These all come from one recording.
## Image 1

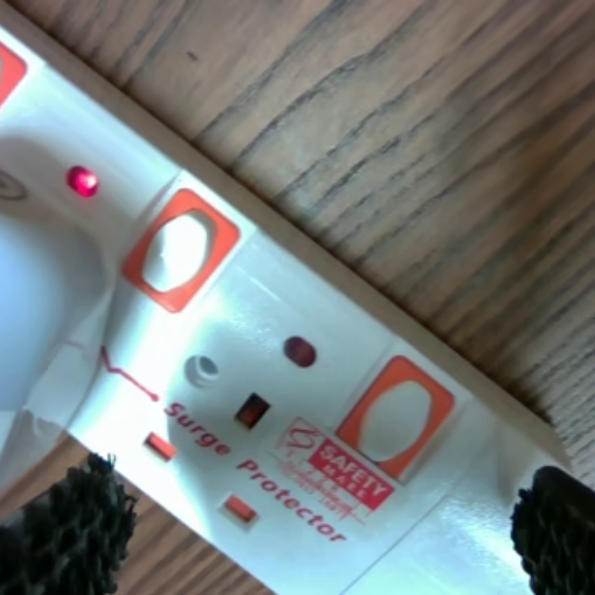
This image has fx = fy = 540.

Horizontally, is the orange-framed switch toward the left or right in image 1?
left
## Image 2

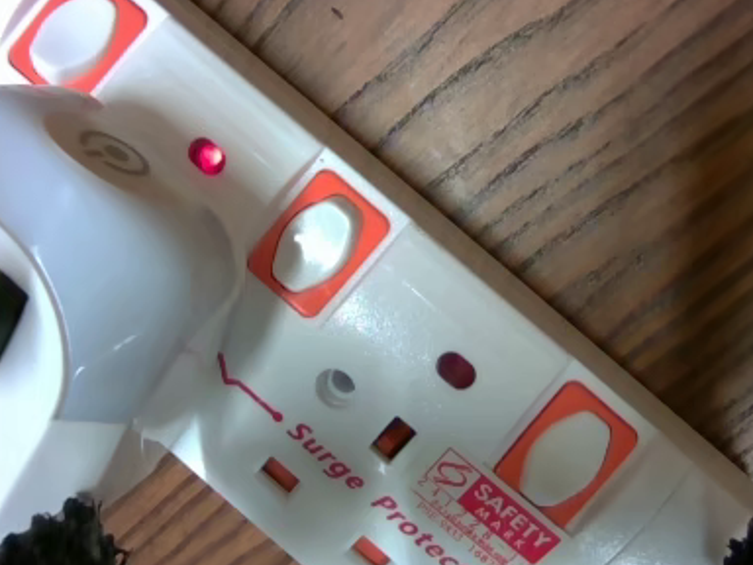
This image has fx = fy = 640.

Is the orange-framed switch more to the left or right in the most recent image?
right
